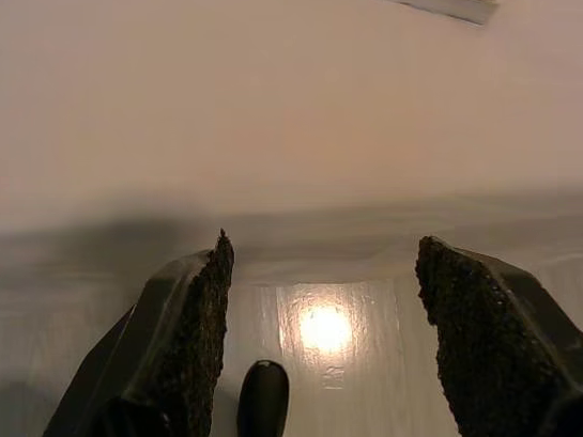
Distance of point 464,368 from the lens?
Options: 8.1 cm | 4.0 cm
8.1 cm
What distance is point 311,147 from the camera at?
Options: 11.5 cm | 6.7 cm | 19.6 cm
19.6 cm
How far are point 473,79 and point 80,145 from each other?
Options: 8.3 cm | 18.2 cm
18.2 cm
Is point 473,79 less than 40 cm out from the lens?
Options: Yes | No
Yes
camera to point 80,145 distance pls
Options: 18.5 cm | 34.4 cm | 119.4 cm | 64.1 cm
18.5 cm
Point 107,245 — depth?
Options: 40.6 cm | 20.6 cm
20.6 cm
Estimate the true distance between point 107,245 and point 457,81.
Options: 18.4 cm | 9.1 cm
18.4 cm
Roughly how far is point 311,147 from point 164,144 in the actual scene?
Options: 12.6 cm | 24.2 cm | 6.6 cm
6.6 cm
